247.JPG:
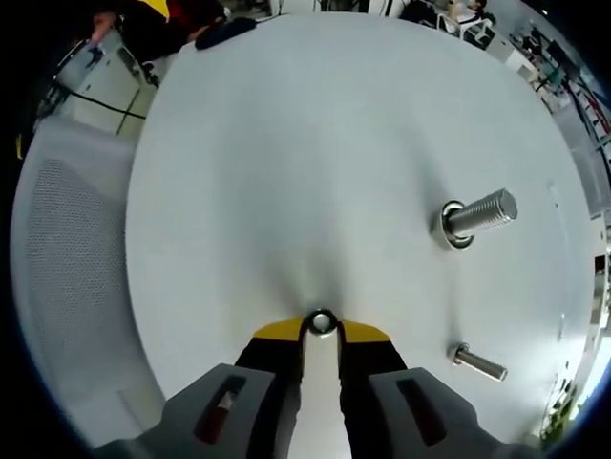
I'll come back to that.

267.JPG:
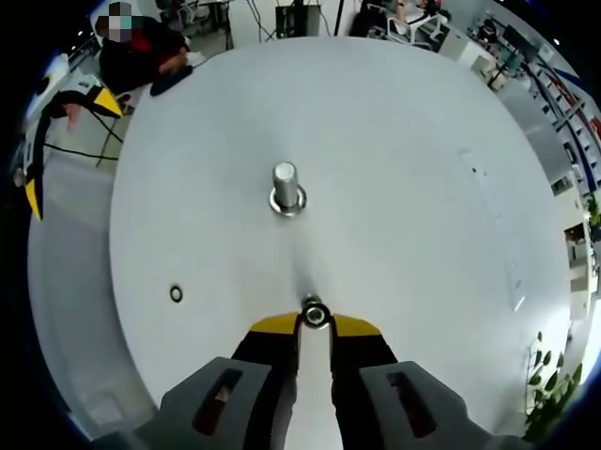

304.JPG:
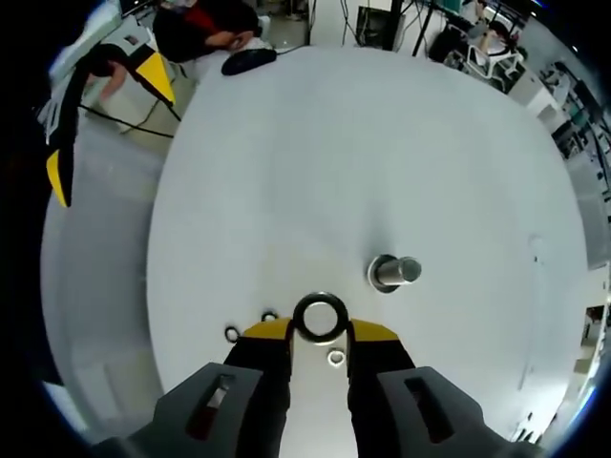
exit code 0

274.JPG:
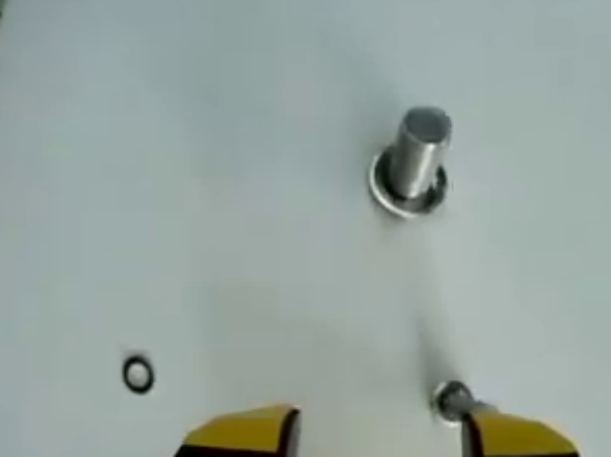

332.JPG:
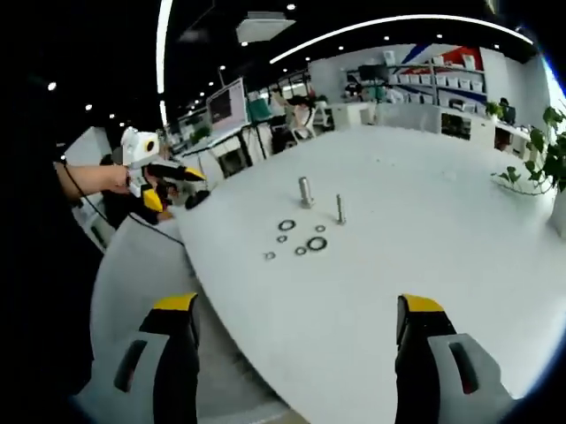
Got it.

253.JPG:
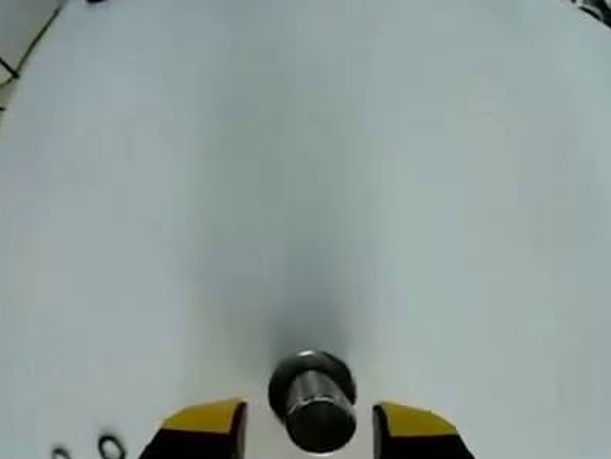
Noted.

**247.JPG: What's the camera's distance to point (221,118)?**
About 15 centimetres

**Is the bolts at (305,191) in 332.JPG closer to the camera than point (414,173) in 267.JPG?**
Nope

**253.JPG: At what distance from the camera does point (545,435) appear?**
About 12 centimetres

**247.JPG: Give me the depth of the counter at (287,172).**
About 14 centimetres

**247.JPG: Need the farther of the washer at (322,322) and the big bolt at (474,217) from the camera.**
The washer

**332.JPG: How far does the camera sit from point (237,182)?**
About 51 centimetres

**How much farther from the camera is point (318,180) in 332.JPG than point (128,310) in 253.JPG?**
29 centimetres

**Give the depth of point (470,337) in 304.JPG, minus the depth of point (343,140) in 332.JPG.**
-49 centimetres

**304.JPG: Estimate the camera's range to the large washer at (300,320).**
About 12 centimetres

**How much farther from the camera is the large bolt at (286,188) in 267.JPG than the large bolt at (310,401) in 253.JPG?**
8 centimetres

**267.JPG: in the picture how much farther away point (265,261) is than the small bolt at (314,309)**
About 7 centimetres

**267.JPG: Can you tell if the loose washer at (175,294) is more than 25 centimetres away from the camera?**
Nope

